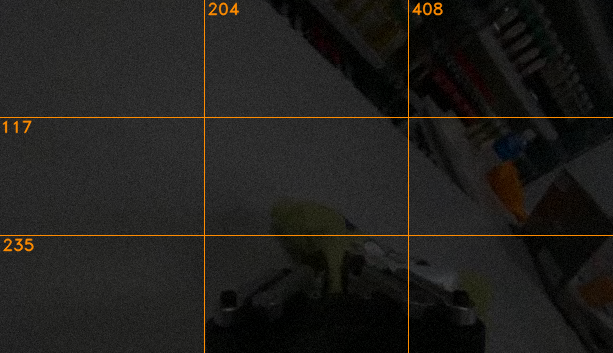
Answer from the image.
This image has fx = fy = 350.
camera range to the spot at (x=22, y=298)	13.0 centimeters
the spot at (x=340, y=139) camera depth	43.6 centimeters
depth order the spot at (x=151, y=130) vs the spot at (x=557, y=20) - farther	the spot at (x=557, y=20)
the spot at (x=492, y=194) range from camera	117.9 centimeters
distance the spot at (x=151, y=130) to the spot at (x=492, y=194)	120.9 centimeters
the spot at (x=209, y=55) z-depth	31.8 centimeters
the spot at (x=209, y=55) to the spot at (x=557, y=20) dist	177.7 centimeters
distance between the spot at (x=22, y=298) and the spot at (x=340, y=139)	35.1 centimeters
